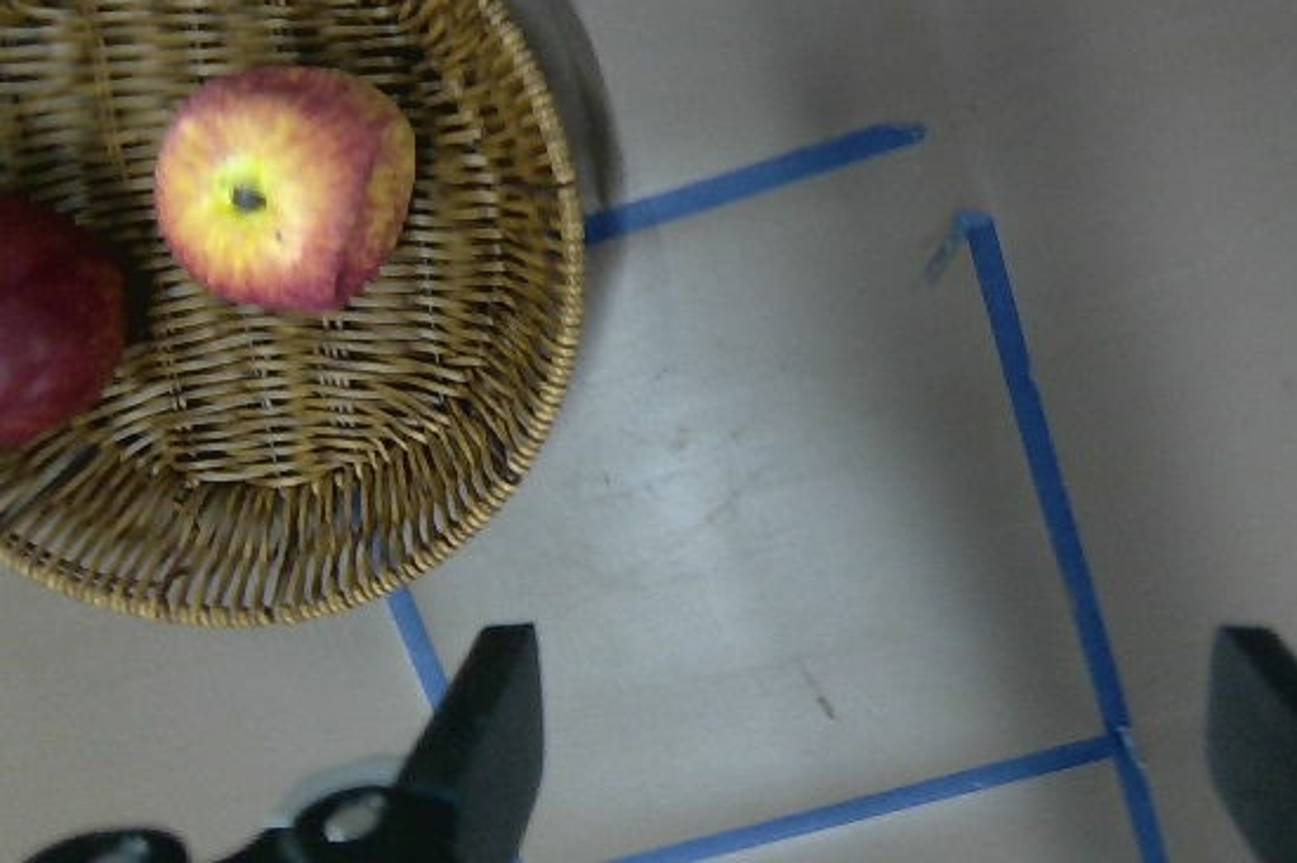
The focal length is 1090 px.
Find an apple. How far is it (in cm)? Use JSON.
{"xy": [286, 166], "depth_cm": 29.2}
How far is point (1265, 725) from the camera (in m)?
0.129
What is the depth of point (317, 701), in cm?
40.6
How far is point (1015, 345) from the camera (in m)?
0.371
